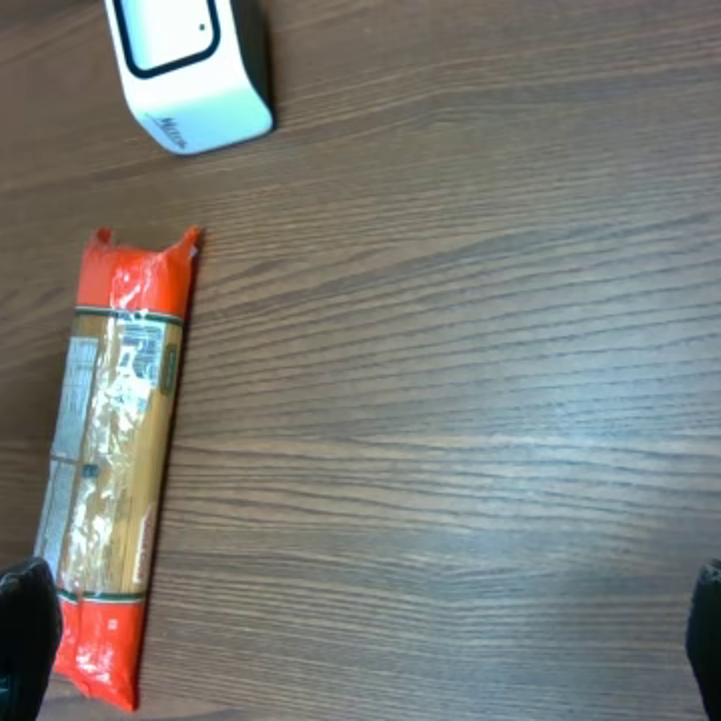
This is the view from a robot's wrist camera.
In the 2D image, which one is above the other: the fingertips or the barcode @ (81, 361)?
The barcode @ (81, 361) appears above the fingertips in the 2D image.
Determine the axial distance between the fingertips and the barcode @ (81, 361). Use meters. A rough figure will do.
I'd say 0.32 m.
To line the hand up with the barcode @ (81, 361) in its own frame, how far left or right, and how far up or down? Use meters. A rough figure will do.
The gripper should go 0.20 m to the left and 0.11 m down.
